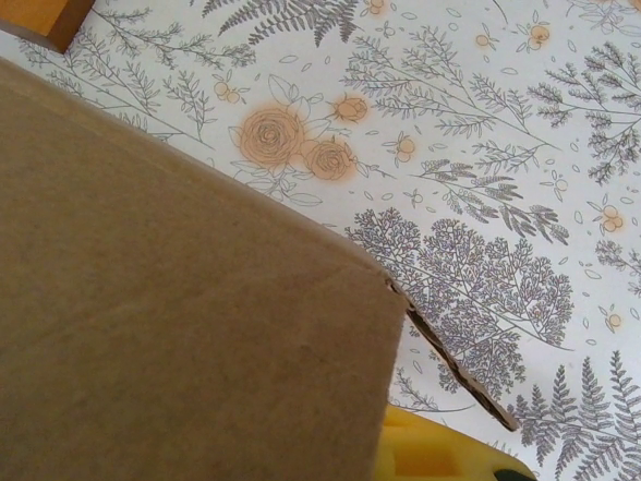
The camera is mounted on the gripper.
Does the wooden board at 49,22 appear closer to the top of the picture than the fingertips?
yes

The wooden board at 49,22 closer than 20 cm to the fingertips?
no

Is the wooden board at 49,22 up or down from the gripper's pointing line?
up

